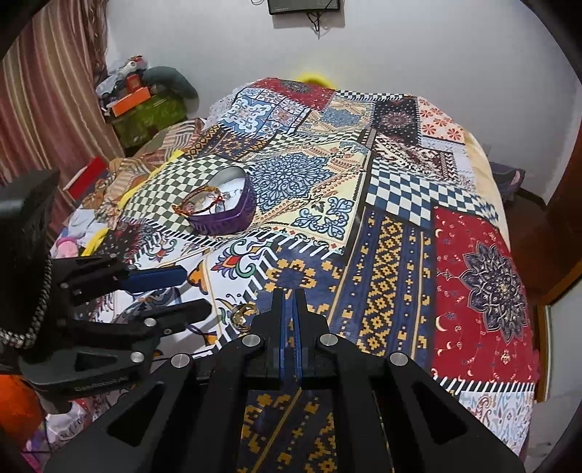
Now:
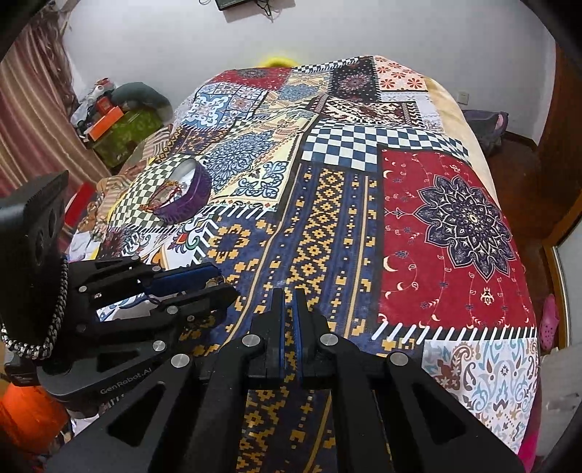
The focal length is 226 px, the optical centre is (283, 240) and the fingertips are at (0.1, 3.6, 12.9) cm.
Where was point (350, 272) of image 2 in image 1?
[410, 328]
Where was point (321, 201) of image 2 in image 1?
[382, 251]
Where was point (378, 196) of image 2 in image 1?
[431, 255]
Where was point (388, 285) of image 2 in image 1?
[439, 343]
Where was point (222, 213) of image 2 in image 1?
[282, 243]
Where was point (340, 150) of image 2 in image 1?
[400, 199]
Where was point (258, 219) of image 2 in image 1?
[324, 259]
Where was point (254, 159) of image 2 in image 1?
[310, 187]
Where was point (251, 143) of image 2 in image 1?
[303, 166]
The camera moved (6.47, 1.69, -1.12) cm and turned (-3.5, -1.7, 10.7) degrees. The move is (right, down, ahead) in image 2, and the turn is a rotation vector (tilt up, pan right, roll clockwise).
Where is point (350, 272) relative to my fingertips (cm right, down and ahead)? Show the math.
In image 1: (410, 328)
Lens distortion: too large to triangulate
Depth by eye ≈ 15.7 cm
Right of the camera ≈ 4.9 cm
Down from the camera ≈ 2.3 cm
From the fingertips = (right, down, depth) - fingertips = (4.9, 2.3, 15.7) - (0.1, 3.6, 12.9) = (4.8, -1.3, 2.8) cm
Between the fingers? no
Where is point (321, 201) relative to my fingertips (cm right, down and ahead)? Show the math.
In image 1: (382, 251)
Lens distortion: too large to triangulate
Depth by eye ≈ 21.0 cm
Right of the camera = (x - centre x) * depth / focal length = (321 - 283) * 21.0 / 226 = 3.5 cm
Down from the camera = (y - centre y) * depth / focal length = (201 - 240) * 21.0 / 226 = -3.6 cm
From the fingertips = (right, down, depth) - fingertips = (3.5, -3.6, 21.0) - (0.1, 3.6, 12.9) = (3.4, -7.2, 8.1) cm
Between the fingers? no
